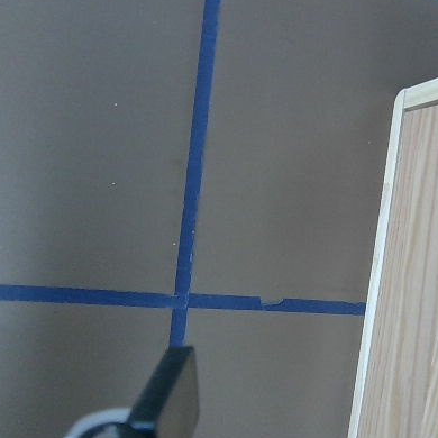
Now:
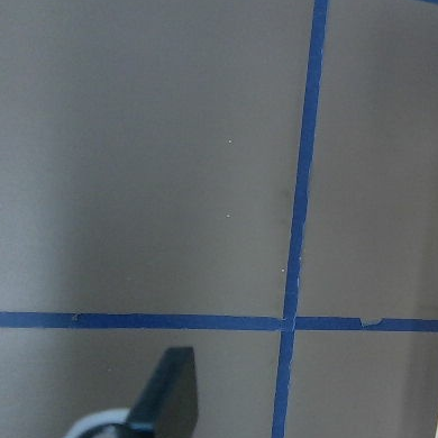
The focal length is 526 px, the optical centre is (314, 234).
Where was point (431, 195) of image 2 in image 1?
[336, 172]
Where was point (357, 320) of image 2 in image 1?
[256, 300]
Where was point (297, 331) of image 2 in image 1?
[189, 309]
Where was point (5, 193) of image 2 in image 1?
out of view
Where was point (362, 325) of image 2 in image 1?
[261, 305]
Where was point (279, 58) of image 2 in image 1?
[170, 21]
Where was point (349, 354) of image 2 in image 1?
[248, 335]
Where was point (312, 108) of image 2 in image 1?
[207, 74]
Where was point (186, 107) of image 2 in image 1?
[68, 67]
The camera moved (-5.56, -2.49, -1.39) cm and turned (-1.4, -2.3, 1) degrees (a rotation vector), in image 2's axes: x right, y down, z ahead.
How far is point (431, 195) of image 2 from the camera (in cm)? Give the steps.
Same point in image 1: (336, 172)
Lens distortion: small
With the camera's turn undone = (336, 172) rotated by (1.4, 2.3, -1) degrees = (356, 158)
Parallax in x = 356 - 431 = -75 px
Pixels from centre = 356 - 314 = 42 px
Depth = (focal length * move right - pixels from centre * move ahead) / parallax = (526 * (-5.56) - 42 * (-1.39)) / (-75) = (-2924.56 - (-58.38)) / (-75) = -2866.18 / (-75) = 38.2 cm
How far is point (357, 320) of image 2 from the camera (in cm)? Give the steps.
Same point in image 1: (256, 300)
Lens distortion: small
With the camera's turn undone = (256, 300) rotated by (1.4, 2.3, -1) degrees = (278, 288)
Parallax in x = 278 - 357 = -79 px
Pixels from centre = 278 - 314 = -36 px
Depth = (focal length * move right - pixels from centre * move ahead) / parallax = (526 * (-5.56) - (-36) * (-1.39)) / (-79) = (-2924.56 - 50.04) / (-79) = -2974.6 / (-79) = 37.7 cm
